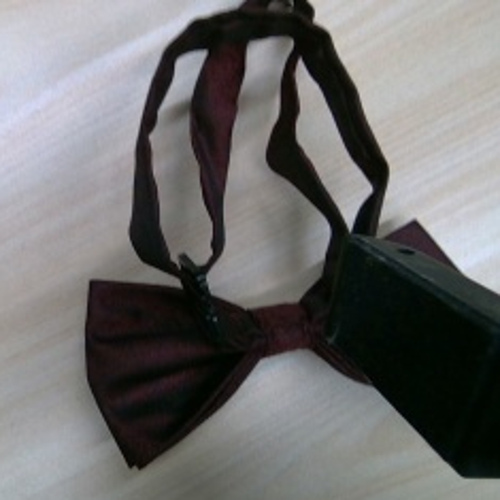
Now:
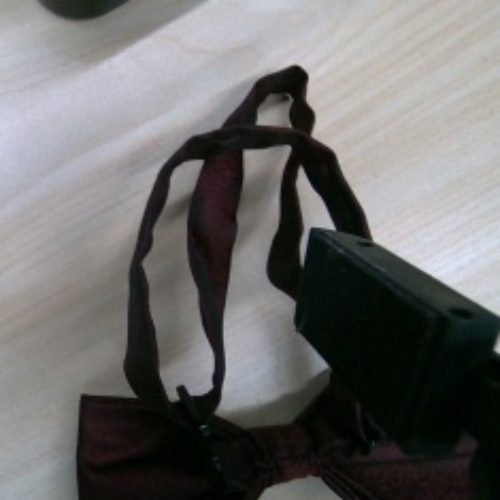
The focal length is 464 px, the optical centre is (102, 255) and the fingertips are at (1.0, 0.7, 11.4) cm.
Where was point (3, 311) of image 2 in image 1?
[20, 202]
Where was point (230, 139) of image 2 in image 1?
[231, 23]
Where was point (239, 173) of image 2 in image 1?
[241, 65]
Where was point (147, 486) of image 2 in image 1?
[151, 354]
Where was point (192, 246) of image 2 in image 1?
[194, 130]
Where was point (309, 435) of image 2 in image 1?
[304, 308]
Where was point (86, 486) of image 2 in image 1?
[93, 356]
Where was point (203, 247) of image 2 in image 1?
[205, 129]
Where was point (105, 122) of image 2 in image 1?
[116, 27]
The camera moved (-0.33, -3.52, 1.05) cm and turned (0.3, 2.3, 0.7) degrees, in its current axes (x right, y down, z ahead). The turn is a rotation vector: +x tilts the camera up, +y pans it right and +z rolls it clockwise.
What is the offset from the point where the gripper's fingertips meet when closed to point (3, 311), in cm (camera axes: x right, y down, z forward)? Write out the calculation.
Match in image 1: (20, 202)
Lens distortion: small
Without the rotation = (20, 202) rotated by (-0.3, -2.3, -0.7) degrees = (0, 205)
Parallax in y = 205 - 311 = -106 px
Pixels from centre = 205 - 255 = -50 px
Depth = (focal length * move down - pixels from centre * move ahead) / parallax = (464 * (-3.52) - (-50) * 1.05) / (-106) = (-1633.28 - (-52.5)) / (-106) = -1580.78 / (-106) = 14.9 cm
Right of the camera = (x - centre x) * depth / focal length = (3 - 102) * 14.9 / 464 = -3.2 cm
Down from the camera = (y - centre y) * depth / focal length = (311 - 255) * 14.9 / 464 = 1.8 cm
From the fingertips = (right, down, depth) - fingertips = (-3.2, 1.8, 14.9) - (1.0, 0.7, 11.4) = (-4.2, 1.1, 3.5) cm
Is that point where the fingertips would close? no
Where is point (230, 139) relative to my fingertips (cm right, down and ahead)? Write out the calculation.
Match in image 1: (231, 23)
Lens distortion: small
Without the rotation = (231, 23) rotated by (-0.3, -2.3, -0.7) degrees = (208, 27)
Parallax in y = 27 - 139 = -112 px
Pixels from centre = 27 - 255 = -228 px
Depth = (focal length * move down - pixels from centre * move ahead) / parallax = (464 * (-3.52) - (-228) * 1.05) / (-112) = (-1633.28 - (-239.4)) / (-112) = -1393.88 / (-112) = 12.4 cm
Right of the camera = (x - centre x) * depth / focal length = (230 - 102) * 12.4 / 464 = 3.4 cm
Down from the camera = (y - centre y) * depth / focal length = (139 - 255) * 12.4 / 464 = -3.1 cm
From the fingertips = (right, down, depth) - fingertips = (3.4, -3.1, 12.4) - (1.0, 0.7, 11.4) = (2.4, -3.8, 1.0) cm
Is that point where the fingertips would close? no
